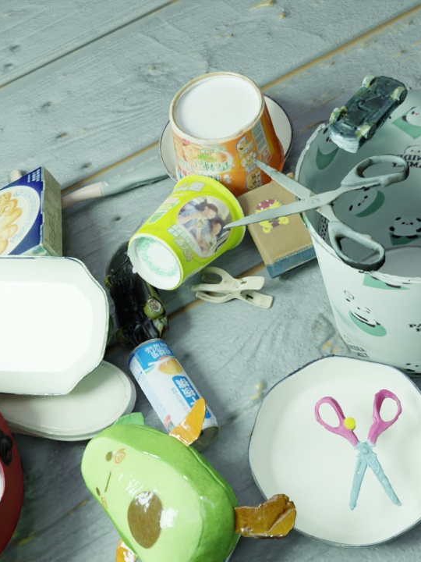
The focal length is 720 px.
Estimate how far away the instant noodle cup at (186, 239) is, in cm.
88.4
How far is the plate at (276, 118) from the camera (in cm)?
102.0
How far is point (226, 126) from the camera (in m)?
0.874
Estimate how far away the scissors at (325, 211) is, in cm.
64.4
